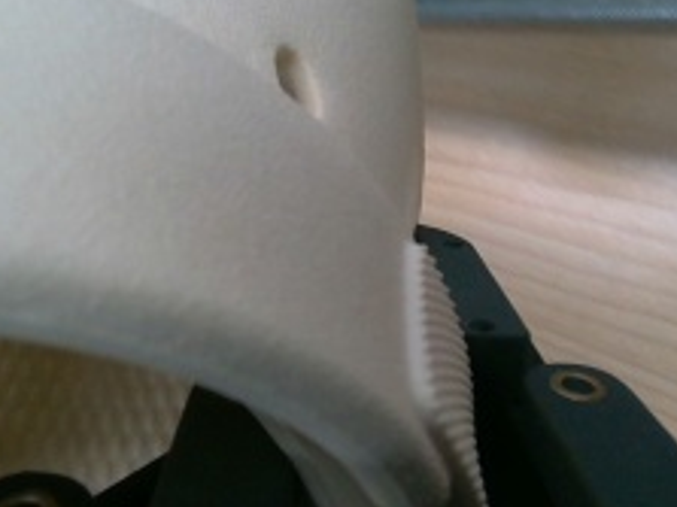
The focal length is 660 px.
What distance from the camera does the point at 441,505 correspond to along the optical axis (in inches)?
2.61

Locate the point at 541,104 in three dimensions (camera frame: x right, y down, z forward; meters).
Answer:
(0.088, -0.065, 0.289)

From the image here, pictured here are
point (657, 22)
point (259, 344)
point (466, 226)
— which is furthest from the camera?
point (466, 226)

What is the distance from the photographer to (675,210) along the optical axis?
0.784 feet

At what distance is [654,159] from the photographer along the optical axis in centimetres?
24.9

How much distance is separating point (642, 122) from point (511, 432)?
216 mm

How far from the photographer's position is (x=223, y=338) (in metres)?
0.054

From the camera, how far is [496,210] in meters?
0.291

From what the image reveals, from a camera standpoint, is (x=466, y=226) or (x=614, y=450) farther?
(x=466, y=226)

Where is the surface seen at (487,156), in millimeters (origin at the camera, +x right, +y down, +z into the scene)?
(67, -44, 301)

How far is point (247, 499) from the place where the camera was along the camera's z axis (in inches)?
2.36

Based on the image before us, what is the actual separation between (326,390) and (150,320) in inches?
0.66

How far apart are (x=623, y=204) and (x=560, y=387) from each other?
198 mm

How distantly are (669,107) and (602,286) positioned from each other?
0.071 m

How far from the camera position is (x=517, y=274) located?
0.276 meters

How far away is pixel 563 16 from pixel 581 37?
1.5 cm

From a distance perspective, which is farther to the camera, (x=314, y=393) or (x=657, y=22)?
(x=657, y=22)

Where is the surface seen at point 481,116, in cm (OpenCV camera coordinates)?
(6.6, -6.4, 30.9)

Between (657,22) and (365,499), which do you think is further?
(657,22)

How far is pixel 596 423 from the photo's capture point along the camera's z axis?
0.226ft

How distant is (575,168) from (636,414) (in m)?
0.216

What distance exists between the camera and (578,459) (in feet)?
0.206

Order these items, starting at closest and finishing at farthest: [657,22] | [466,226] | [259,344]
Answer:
[259,344], [657,22], [466,226]
